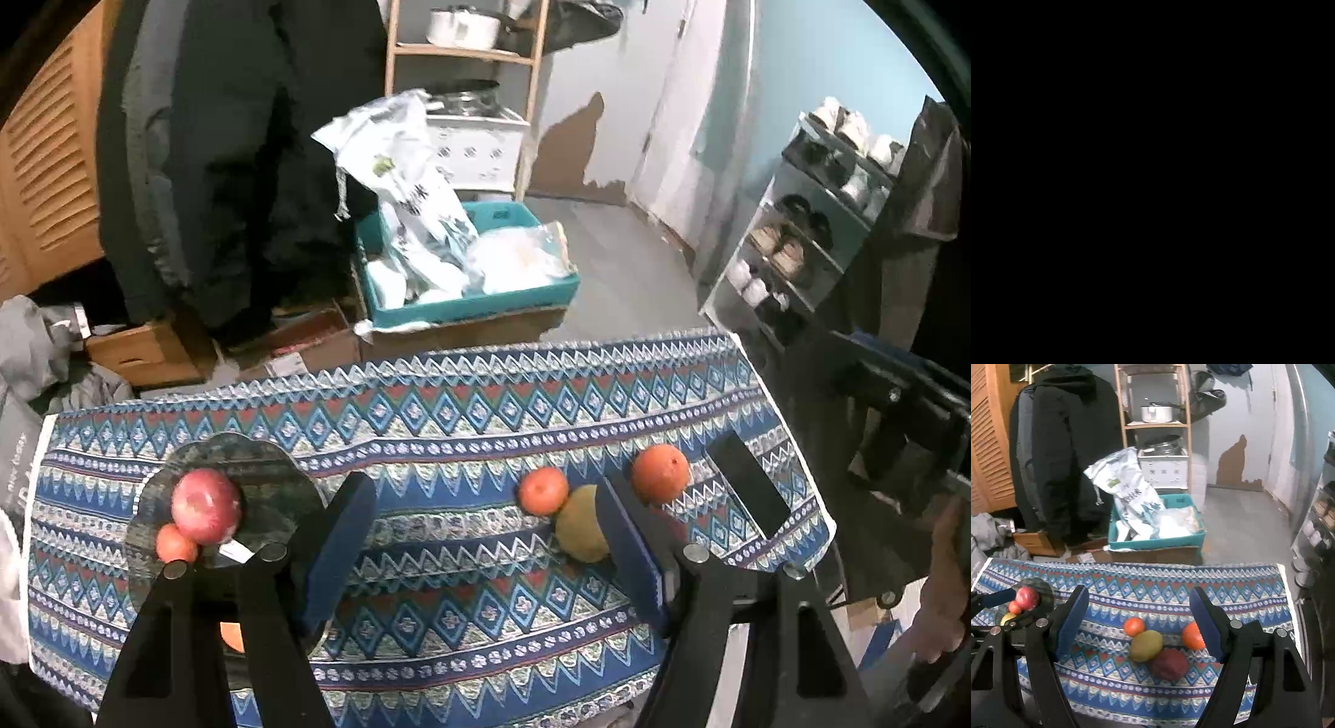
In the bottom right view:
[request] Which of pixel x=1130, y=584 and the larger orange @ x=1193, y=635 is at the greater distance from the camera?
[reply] Pixel x=1130, y=584.
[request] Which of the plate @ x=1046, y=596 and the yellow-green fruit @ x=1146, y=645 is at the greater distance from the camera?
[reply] The plate.
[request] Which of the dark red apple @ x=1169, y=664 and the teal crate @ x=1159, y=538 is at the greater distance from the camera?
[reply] The teal crate.
